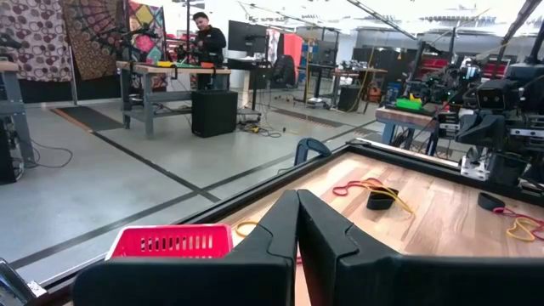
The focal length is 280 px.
- What move in the gripper's own frame would carry the fingertips to the red basket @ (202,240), in metres?
- 0.087 m left, 0.133 m down and 0.151 m forward, gripper frame.
